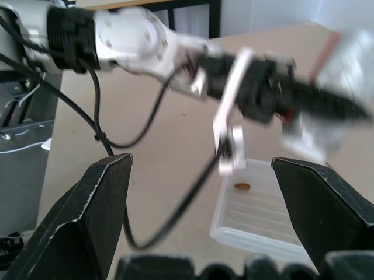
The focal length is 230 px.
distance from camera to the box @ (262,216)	0.269 metres
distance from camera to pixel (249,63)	0.196 metres
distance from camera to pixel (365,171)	0.315 metres
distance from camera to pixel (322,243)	0.071 metres
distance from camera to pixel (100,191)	0.068 metres
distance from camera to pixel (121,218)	0.087 metres
